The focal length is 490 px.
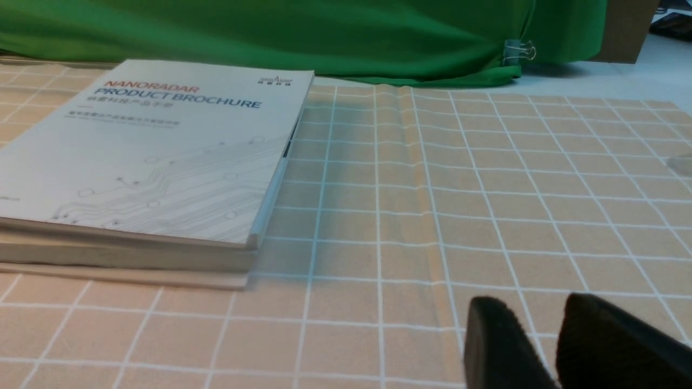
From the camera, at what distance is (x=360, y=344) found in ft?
0.892

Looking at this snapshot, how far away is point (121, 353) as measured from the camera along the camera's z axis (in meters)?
0.262

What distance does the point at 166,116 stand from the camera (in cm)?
40.4

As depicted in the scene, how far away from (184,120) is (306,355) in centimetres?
23.2

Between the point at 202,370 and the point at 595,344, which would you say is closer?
the point at 595,344

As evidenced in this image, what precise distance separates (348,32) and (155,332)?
0.419 meters

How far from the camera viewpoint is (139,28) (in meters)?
0.575

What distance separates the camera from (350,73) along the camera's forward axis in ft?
1.970

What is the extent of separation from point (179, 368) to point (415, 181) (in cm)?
23.7

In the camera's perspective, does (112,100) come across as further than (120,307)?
Yes

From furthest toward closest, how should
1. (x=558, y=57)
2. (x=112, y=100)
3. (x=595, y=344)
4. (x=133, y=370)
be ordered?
(x=558, y=57) → (x=112, y=100) → (x=133, y=370) → (x=595, y=344)

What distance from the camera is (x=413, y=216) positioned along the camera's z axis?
37.2 cm

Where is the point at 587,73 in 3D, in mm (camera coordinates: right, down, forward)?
(286, -161, 610)

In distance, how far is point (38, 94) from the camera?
0.521 m

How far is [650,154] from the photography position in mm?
449

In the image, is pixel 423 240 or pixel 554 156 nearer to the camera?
pixel 423 240

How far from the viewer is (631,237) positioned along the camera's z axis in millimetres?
354

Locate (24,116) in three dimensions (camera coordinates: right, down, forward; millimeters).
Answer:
(-323, -85, 478)

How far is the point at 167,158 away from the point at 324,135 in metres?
0.168

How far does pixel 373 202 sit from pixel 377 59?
0.889ft

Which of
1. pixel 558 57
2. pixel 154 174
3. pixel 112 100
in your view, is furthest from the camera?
pixel 558 57

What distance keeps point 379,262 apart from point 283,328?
82 mm

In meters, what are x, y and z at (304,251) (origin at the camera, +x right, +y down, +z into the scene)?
(-0.036, 0.033, 0.336)
